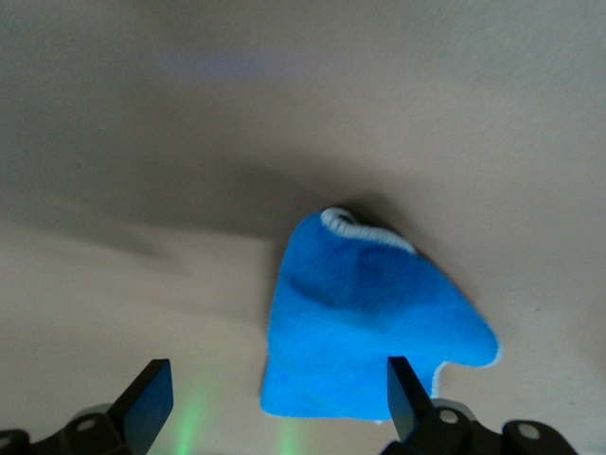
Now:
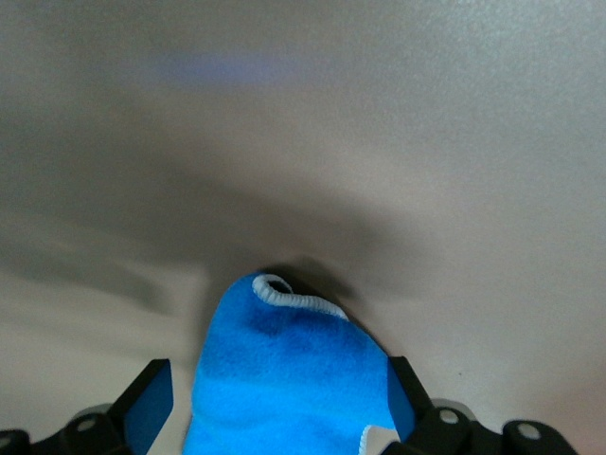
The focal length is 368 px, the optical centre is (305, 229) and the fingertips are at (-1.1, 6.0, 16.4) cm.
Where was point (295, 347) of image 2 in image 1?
[366, 280]
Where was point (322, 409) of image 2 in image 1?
[395, 345]
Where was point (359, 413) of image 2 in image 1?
[433, 348]
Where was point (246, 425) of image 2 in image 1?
[321, 363]
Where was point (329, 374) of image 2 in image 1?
[401, 307]
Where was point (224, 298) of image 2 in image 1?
[293, 236]
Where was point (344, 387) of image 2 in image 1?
[417, 320]
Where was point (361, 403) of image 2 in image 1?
[434, 337]
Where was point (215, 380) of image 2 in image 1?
[290, 317]
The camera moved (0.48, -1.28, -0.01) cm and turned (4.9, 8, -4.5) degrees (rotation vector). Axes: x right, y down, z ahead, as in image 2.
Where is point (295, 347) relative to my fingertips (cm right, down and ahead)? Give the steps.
Match in image 1: (366, 280)
Lens distortion: small
With the camera's turn undone = (366, 280) rotated by (-4.9, -8, 4.5) degrees = (309, 314)
Shift in y = 314 − 347 = -33 px
Pixels from centre = 314 − 229 = 85 px
Depth = (focal length × move down − pixels from centre × move ahead) / shift = (368 × (-1.28) − 85 × (-0.01)) / (-33) = (-471.04 − (-0.85)) / (-33) = -470.19 / (-33) = 14.2 cm
Right of the camera = (x − centre x) × depth / focal length = (295 − 305) × 14.2 / 368 = -0.4 cm
Down from the camera = (y − centre y) × depth / focal length = (347 − 229) × 14.2 / 368 = 4.6 cm
Offset = (right, down, depth) − fingertips = (-0.4, 4.6, 14.2) − (-1.1, 6.0, 16.4) = (0.7, -1.4, -2.2) cm
Between the fingers? maybe
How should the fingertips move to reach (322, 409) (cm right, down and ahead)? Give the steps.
Match in image 1: (395, 345)
Lens distortion: small
With the camera's turn undone = (395, 345) rotated by (-4.9, -8, 4.5) degrees = (333, 382)
Shift in y = 382 − 409 = -27 px
Pixels from centre = 382 − 229 = 153 px
Depth = (focal length × move down − pixels from centre × move ahead) / shift = (368 × (-1.28) − 153 × (-0.01)) / (-27) = (-471.04 − (-1.53)) / (-27) = -469.51 / (-27) = 17.4 cm
Right of the camera = (x − centre x) × depth / focal length = (322 − 305) × 17.4 / 368 = 0.8 cm
Down from the camera = (y − centre y) × depth / focal length = (409 − 229) × 17.4 / 368 = 8.5 cm
Offset = (right, down, depth) − fingertips = (0.8, 8.5, 17.4) − (-1.1, 6.0, 16.4) = (1.9, 2.5, 1.0) cm
Between the fingers? no
